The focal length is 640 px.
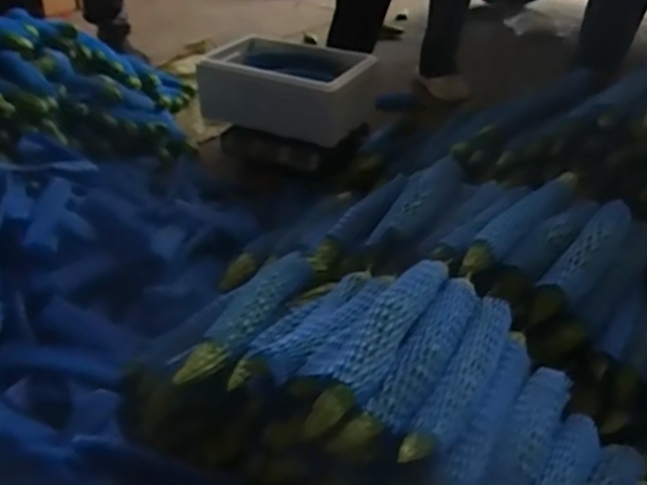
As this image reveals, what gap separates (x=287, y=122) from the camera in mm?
1520

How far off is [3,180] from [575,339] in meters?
1.01

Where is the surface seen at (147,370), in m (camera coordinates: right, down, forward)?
(-0.259, 0.188, 0.941)

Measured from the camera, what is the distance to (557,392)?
0.76 meters

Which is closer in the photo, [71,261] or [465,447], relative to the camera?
[465,447]

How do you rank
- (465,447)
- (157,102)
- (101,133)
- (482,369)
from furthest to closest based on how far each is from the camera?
(157,102)
(101,133)
(482,369)
(465,447)

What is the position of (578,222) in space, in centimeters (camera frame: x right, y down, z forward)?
(37.5, -2.9, 94.2)

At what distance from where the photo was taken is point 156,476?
824mm

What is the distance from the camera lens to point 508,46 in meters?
2.36

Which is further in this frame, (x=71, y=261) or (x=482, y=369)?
(x=71, y=261)

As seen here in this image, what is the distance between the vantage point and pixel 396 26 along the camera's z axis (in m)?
2.56

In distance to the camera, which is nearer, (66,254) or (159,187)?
(66,254)

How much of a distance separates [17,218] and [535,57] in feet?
6.48

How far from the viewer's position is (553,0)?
8.281ft

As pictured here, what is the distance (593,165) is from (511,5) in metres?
1.66

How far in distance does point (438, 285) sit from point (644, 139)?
480 mm

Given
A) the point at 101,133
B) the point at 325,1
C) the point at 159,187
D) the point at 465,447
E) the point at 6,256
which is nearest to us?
the point at 465,447

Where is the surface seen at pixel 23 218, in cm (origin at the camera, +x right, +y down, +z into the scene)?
(-53.6, -4.3, 114.3)

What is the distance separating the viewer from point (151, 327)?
1027mm

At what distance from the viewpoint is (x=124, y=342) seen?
102.0 cm

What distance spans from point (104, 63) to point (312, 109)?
27.34 inches

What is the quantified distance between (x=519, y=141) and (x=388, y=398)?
768mm

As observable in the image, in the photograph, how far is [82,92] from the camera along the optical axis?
1.51 metres
